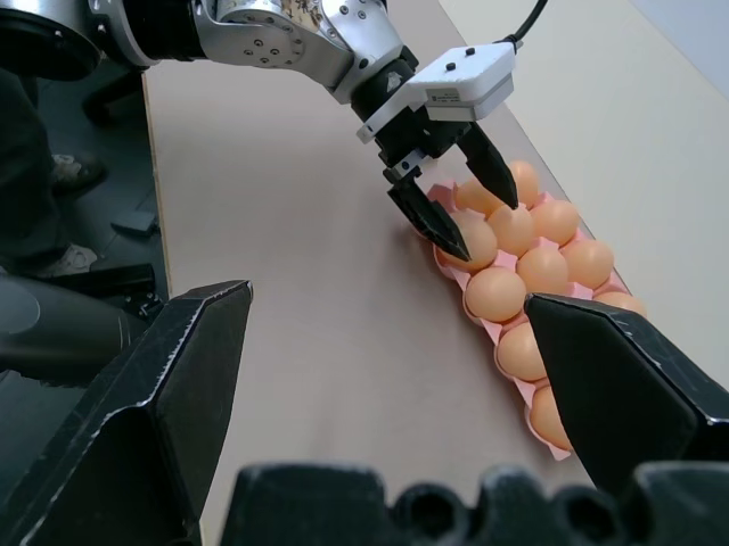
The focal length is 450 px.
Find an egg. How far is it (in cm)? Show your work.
Location: (494, 295)
Edges: (485, 318), (505, 270)
Size in pixels = sqrt((505 - 485)^2 + (318 - 270)^2) = 52 px
Actual size: about 3.8 cm
Depth = focal length * actual size / size in pixels = 450 * 3.8 / 52 = 32.9 cm
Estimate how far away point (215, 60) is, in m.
0.286
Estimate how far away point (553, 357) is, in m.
0.094
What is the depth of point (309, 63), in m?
0.288
